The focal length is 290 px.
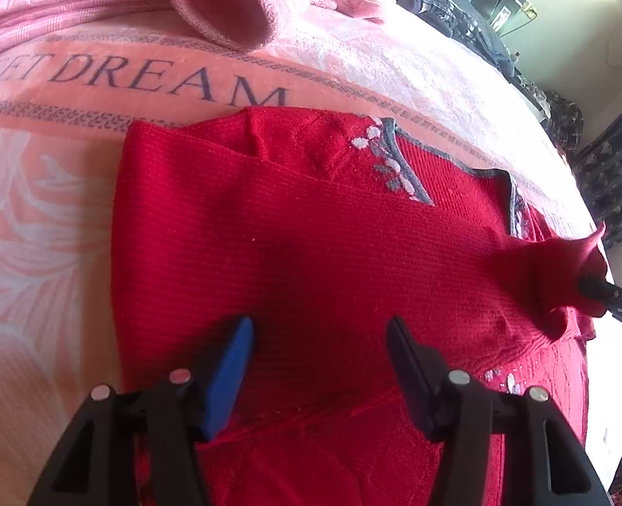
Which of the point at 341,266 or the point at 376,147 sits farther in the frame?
the point at 376,147

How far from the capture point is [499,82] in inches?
28.11

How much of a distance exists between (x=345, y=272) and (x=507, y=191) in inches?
9.27

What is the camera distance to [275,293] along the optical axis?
122mm

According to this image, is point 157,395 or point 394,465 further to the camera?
point 394,465

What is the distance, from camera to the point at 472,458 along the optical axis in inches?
1.69

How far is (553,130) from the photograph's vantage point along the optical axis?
4.603 ft

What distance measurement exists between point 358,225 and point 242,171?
2.57 inches

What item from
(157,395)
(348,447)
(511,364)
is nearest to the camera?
(157,395)

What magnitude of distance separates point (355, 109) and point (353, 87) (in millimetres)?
40

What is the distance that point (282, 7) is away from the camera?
180mm

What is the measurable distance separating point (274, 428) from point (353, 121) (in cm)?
19.4

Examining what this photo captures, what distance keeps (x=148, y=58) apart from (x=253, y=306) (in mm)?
213

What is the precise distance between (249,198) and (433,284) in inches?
4.24

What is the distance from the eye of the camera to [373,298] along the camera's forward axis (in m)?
0.133

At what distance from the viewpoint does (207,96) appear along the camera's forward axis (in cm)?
16.7

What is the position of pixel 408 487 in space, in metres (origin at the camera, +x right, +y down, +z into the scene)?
(0.047, 0.117, 0.101)

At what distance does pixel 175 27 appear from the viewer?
19.1 centimetres

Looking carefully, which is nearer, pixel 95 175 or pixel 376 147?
pixel 95 175

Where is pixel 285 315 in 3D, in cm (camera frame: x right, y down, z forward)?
(-1.1, 2.6, 11.9)

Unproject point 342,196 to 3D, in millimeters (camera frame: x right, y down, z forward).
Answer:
(17, -30, 152)

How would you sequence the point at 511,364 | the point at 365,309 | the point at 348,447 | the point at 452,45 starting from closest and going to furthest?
the point at 348,447
the point at 365,309
the point at 511,364
the point at 452,45

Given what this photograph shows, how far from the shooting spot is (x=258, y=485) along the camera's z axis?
0.085 meters
